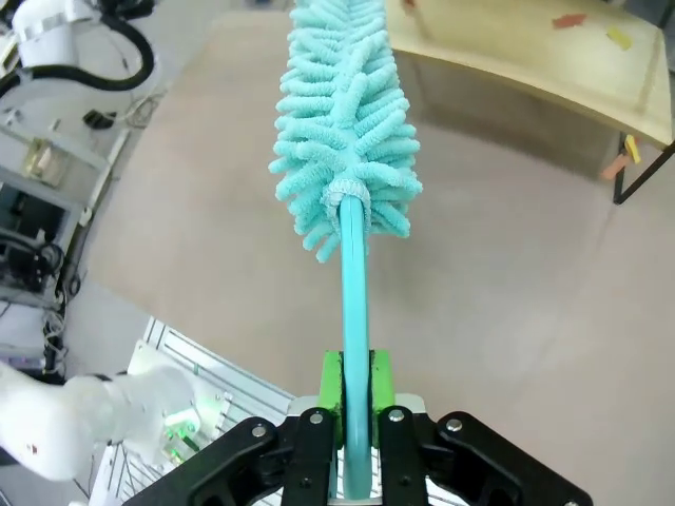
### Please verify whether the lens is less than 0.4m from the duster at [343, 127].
yep

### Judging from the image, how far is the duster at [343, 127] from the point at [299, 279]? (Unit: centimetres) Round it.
38cm

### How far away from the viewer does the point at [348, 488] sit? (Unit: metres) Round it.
0.11m

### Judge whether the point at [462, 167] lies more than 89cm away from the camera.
nope

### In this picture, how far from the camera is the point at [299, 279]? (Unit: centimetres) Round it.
52cm

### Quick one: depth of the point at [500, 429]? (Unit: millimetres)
391mm

